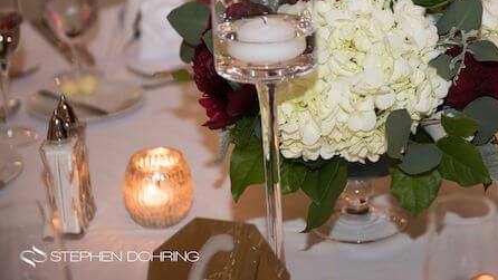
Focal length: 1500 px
Please tell me the depth of the silver pepper shaker located at [68, 174] as seen from the camera. [metres] Number only.
1.45

Please tell me the depth of the amber votive candle holder located at [157, 187] as seen from the camera. [metres] Number only.
1.46

Please tell me the depth of the point at [258, 212] as seen from the camera. [metres] Number only.
1.49

Please tell me the depth of the point at [61, 87] as seen from the camera. [metres] Number only.
1.75

